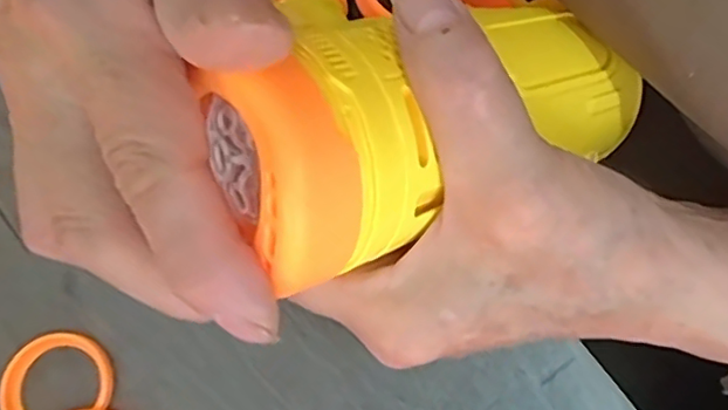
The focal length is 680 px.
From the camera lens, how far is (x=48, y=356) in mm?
250

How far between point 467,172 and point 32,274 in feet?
0.585

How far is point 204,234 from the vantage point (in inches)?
5.37

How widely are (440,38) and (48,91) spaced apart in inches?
3.16

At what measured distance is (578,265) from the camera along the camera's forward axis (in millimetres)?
151

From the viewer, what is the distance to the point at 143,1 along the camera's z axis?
132 millimetres

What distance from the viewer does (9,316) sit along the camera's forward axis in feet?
0.832

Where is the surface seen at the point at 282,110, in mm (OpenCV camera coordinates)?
(-15, -18, 133)

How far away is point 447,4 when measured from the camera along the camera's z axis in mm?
144

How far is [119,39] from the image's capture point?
131 mm

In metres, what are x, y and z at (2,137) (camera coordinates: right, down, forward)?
(-0.134, -0.026, 0.271)

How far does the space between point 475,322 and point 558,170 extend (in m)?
0.044

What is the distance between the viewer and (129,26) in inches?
5.18

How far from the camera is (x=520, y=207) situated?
0.144 m

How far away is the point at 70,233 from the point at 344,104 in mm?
62

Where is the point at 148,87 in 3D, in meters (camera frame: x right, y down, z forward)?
(-0.040, -0.022, 0.132)

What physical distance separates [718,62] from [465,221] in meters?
0.074
